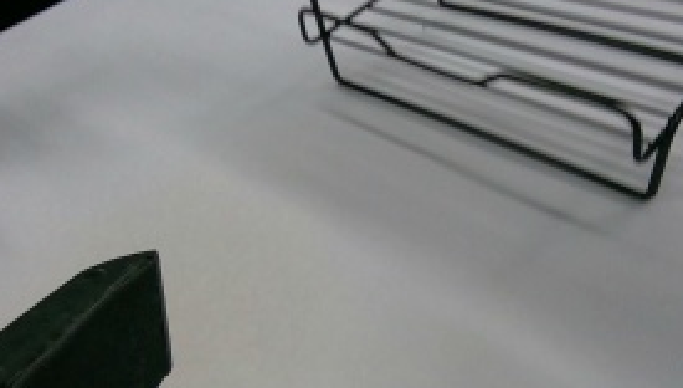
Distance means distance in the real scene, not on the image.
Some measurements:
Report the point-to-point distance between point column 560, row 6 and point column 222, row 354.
About 30.1 centimetres.
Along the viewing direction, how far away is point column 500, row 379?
Roughly 18.4 centimetres from the viewpoint.
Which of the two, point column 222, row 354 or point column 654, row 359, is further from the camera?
Point column 222, row 354.
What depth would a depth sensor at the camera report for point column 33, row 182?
Somewhere near 34.5 centimetres.
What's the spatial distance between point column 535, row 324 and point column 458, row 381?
Best guess: 3.7 centimetres.
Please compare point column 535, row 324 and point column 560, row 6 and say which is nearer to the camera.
Point column 535, row 324.
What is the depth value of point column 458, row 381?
18.7 centimetres, roughly.
